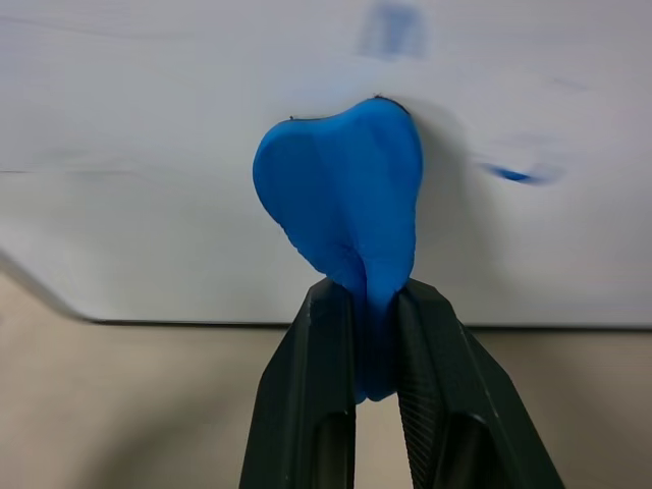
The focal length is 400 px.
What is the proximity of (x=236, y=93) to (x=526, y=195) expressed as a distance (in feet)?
0.24

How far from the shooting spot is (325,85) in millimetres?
87

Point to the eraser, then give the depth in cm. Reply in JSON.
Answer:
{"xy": [342, 198], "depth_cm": 8.2}

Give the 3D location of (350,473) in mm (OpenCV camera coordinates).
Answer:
(5, 38, 67)

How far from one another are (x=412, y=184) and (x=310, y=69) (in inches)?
1.29

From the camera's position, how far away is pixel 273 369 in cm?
6.9

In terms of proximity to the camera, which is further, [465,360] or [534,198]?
[534,198]

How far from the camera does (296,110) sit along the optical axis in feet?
0.30

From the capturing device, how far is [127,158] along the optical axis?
102 millimetres

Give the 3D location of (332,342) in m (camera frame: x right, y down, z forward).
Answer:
(0.002, 0.017, 0.069)

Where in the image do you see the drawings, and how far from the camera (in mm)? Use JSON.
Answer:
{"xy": [512, 175], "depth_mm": 97}

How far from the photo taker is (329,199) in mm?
83

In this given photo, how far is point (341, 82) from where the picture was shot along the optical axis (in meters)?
0.09

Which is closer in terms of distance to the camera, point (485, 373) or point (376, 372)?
point (485, 373)

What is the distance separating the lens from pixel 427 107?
8.9 centimetres

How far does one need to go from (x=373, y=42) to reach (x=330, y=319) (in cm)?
5.5

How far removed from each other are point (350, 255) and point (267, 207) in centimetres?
2.1

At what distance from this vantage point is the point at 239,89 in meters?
0.09
